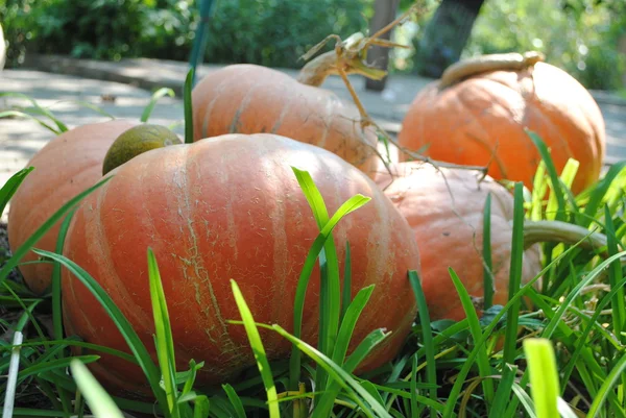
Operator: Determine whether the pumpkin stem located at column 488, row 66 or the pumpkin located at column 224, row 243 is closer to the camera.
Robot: For the pumpkin stem located at column 488, row 66 versus the pumpkin located at column 224, row 243, closer to the camera is the pumpkin.
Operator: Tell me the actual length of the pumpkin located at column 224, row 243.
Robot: The physical length of the pumpkin located at column 224, row 243 comes to roughly 11.5 in.
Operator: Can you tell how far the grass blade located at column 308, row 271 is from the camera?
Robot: The range from the camera to the grass blade located at column 308, row 271 is 33.3 in.
